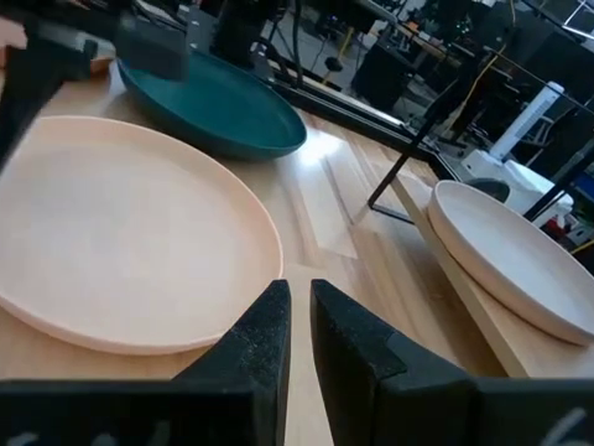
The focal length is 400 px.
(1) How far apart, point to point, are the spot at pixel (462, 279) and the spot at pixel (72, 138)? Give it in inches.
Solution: Approximately 12.0 inches.
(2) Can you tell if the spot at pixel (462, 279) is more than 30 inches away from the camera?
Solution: No.
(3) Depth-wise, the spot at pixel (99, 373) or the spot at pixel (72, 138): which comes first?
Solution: The spot at pixel (99, 373).
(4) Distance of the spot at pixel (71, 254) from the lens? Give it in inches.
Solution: Approximately 8.0 inches.
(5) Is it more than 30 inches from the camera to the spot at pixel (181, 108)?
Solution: No.
